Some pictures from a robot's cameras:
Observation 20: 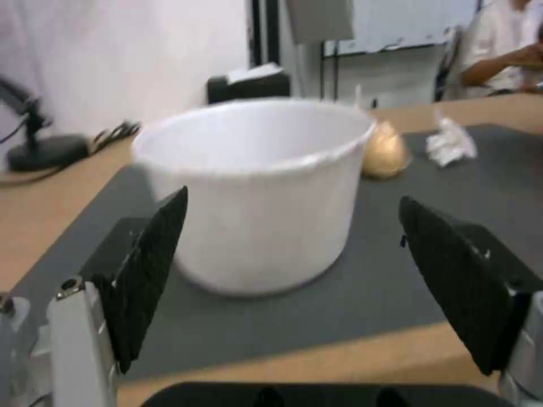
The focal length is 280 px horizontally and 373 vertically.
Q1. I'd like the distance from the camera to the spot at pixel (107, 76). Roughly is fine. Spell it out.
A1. seventy-one centimetres

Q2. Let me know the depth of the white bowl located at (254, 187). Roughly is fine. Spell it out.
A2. nineteen centimetres

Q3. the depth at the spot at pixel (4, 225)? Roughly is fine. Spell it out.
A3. thirty-seven centimetres

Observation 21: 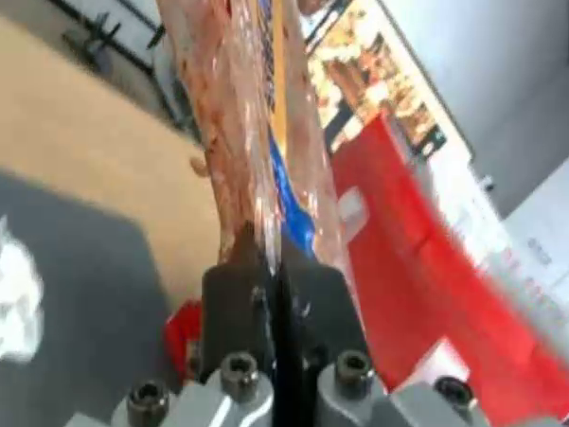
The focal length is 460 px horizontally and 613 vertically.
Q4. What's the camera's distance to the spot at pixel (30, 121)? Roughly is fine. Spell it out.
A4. fifty-three centimetres

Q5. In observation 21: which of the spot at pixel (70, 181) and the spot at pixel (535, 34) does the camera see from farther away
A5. the spot at pixel (535, 34)

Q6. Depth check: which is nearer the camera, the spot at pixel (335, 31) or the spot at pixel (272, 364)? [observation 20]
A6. the spot at pixel (272, 364)

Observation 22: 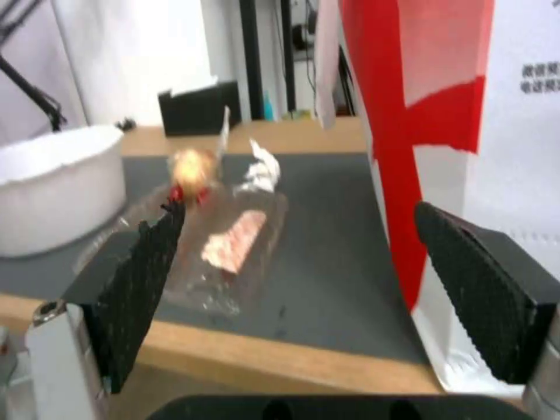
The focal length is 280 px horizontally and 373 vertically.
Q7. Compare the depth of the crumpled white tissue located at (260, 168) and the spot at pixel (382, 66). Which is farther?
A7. the crumpled white tissue located at (260, 168)

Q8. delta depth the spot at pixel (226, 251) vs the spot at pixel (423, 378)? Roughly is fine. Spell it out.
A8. fifteen centimetres

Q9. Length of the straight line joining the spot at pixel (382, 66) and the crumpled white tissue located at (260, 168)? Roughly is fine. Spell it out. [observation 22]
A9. thirty-two centimetres

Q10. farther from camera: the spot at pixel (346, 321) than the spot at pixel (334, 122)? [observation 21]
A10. no

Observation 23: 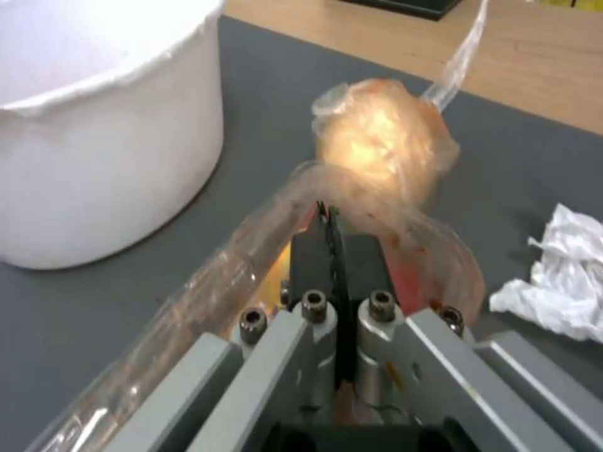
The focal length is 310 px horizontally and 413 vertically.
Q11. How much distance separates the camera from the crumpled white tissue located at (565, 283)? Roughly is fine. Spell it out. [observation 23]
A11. sixteen centimetres

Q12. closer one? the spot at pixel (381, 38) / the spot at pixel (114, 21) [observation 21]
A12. the spot at pixel (381, 38)

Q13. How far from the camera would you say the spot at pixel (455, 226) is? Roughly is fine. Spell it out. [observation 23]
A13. twenty centimetres

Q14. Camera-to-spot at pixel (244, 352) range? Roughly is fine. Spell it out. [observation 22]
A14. twenty-five centimetres

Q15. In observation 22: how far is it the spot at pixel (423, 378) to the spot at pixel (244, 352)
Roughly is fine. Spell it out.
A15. fifteen centimetres

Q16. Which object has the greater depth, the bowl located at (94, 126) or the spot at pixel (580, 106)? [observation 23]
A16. the spot at pixel (580, 106)

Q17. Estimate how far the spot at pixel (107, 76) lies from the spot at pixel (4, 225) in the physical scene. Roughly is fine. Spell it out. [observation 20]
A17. forty-four centimetres

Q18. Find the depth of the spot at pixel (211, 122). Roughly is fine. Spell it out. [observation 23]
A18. twenty-three centimetres

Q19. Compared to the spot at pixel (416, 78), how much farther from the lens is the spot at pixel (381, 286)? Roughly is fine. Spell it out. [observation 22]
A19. twelve centimetres

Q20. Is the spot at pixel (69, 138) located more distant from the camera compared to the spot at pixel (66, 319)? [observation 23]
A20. no

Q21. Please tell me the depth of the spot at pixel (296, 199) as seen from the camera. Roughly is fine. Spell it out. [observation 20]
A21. twenty-one centimetres

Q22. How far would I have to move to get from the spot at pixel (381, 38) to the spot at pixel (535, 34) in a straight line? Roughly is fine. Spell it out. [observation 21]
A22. four hundred seventy-one centimetres

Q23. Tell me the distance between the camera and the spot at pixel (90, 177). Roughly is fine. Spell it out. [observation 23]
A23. seventeen centimetres

